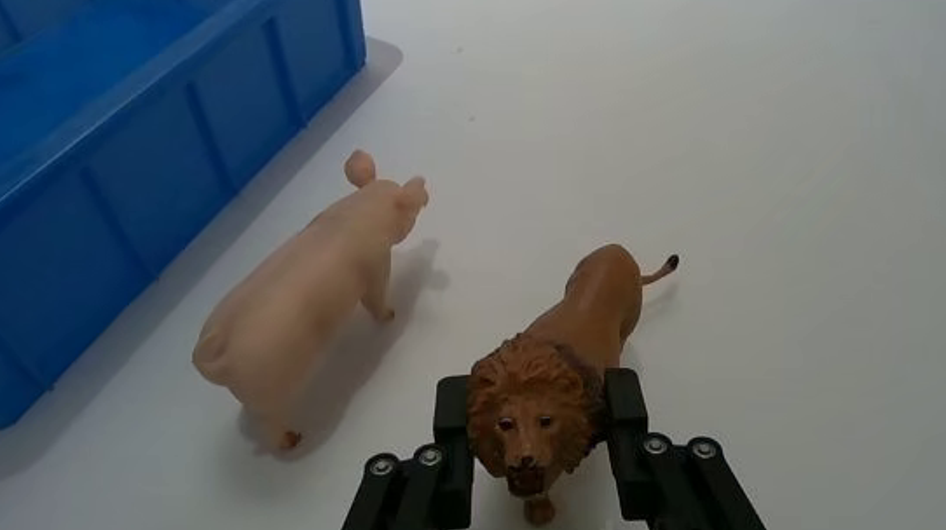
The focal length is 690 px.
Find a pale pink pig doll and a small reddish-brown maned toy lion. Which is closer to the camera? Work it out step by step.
Pale pink pig doll: at (264, 342), depth ≈ 18.2 cm
Small reddish-brown maned toy lion: at (534, 391), depth ≈ 15.9 cm
Depths: 15.9 < 18.2
Answer: small reddish-brown maned toy lion
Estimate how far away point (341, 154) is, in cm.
30.0
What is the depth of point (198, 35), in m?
0.231
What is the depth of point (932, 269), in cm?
26.3
